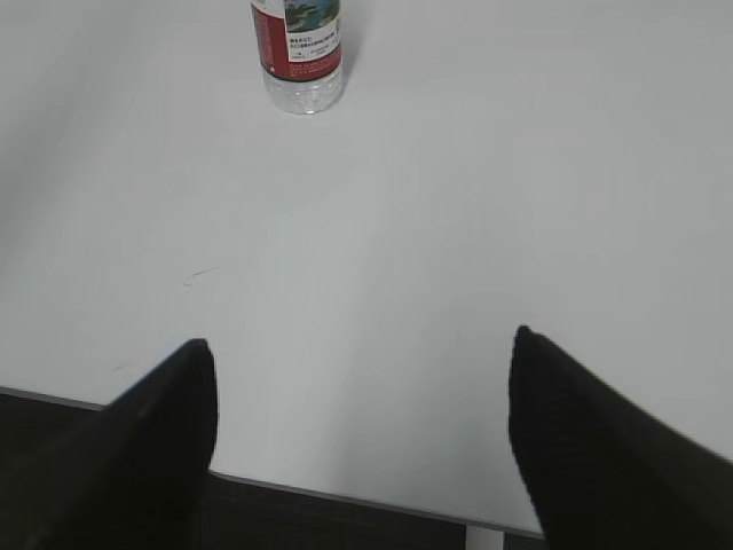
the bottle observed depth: 15.6 inches
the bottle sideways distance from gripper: left 1.5 inches
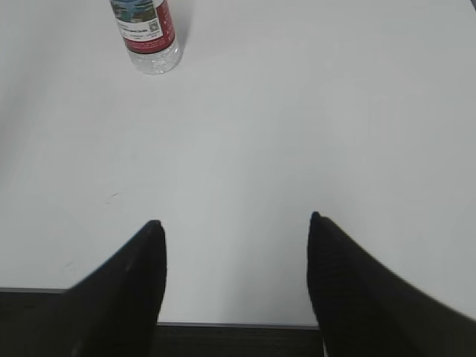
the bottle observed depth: 16.0 inches
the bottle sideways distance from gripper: left 3.7 inches
